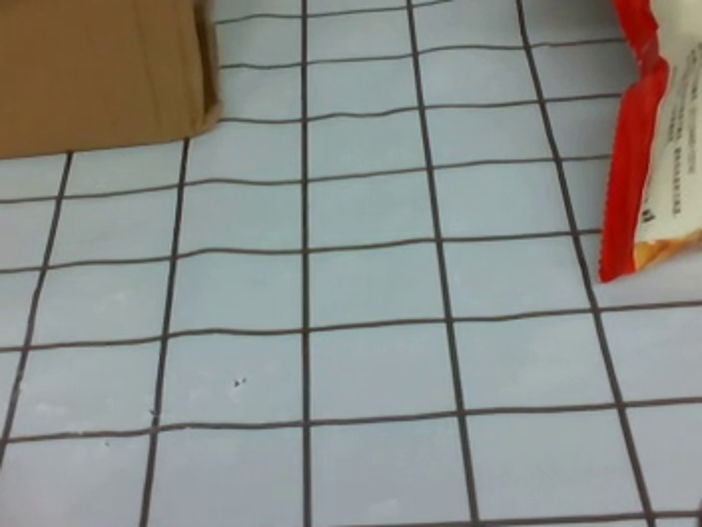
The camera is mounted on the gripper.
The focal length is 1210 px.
[INFO] distance from camera to pixel 160,82 (centimeters): 46.8
[INFO] camera depth of pixel 583,302 (centimeters): 42.0
[INFO] pixel 367,124 distance from viewpoint (centimeters): 49.4
[INFO] depth to pixel 553,220 (centimeters): 45.0
[INFO] pixel 383,472 observed depth (centimeters): 37.2
[INFO] depth to pixel 164,4 (centimeters): 44.2
[INFO] pixel 116,216 depth (centimeters): 46.0
[INFO] 3D distance between pixel 367,124 and pixel 160,82 (centimeters): 8.6
